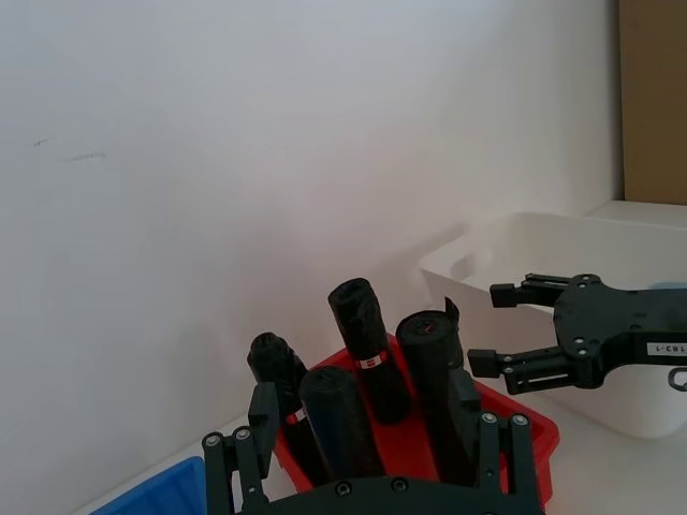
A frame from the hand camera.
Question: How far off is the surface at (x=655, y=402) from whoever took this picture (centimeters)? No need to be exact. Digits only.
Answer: 33

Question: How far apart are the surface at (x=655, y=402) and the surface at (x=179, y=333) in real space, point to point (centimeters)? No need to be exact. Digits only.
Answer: 47

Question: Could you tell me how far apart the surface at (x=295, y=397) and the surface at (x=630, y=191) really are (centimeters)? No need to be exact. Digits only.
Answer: 79

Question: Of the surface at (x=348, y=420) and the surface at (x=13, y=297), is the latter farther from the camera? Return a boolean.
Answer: true

